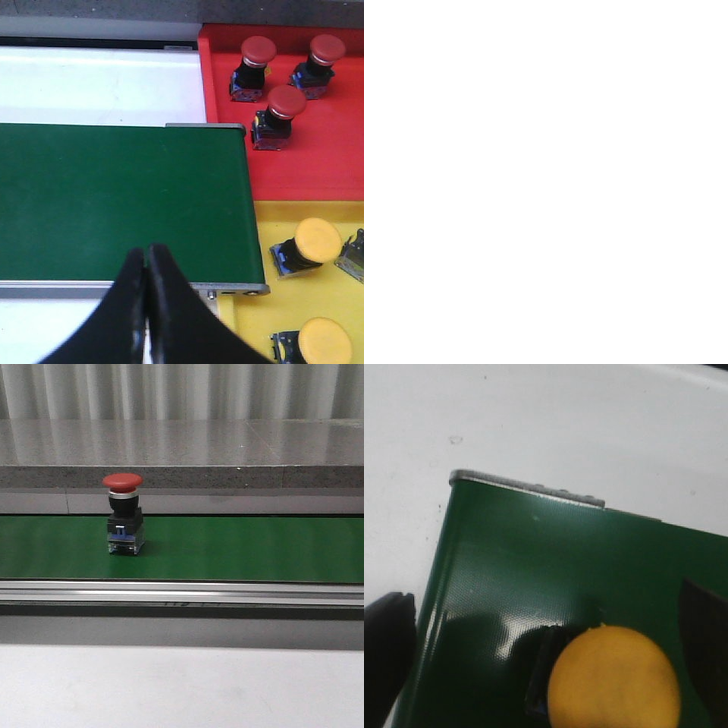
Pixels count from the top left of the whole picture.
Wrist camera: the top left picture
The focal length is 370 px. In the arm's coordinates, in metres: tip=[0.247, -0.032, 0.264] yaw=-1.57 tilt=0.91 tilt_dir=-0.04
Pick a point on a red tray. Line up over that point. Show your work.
Red tray: pixel (345, 159)
Going straight down, the gripper lands at: (140, 358)
Error right in the image ≈ 0.234 m
Error up in the image ≈ 0.202 m
Image right, in the arm's axes = (cos(yaw), sin(yaw)) = (cos(-1.57), sin(-1.57)) = (0.001, -1.000)
Image up, in the arm's axes = (-sin(yaw), cos(yaw)) = (1.000, 0.001)
Move = error right × image right + error up × image up = 0.234 × (0.001, -1.000) + 0.202 × (1.000, 0.001) = (0.202, -0.234) m
New position = tip + move = (0.247, -0.032) + (0.202, -0.234) = (0.449, -0.266) m
Distance to move = √(0.202² + (-0.234)²) = 0.309 m
Lined up before moving (within 0.02 m)? 0.309 ≥ 0.02, so no
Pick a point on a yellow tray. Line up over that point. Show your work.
Yellow tray: pixel (353, 318)
Going straight down, the gripper lands at: (140, 358)
Error right in the image ≈ 0.198 m
Error up in the image ≈ 0.032 m
Image right, in the arm's axes = (cos(yaw), sin(yaw)) = (cos(-1.57), sin(-1.57)) = (0.001, -1.000)
Image up, in the arm's axes = (-sin(yaw), cos(yaw)) = (1.000, 0.001)
Move = error right × image right + error up × image up = 0.198 × (0.001, -1.000) + 0.032 × (1.000, 0.001) = (0.032, -0.198) m
New position = tip + move = (0.247, -0.032) + (0.032, -0.198) = (0.279, -0.230) m
Distance to move = √(0.032² + (-0.198)²) = 0.201 m
Lined up before moving (within 0.02 m)? 0.201 ≥ 0.02, so no
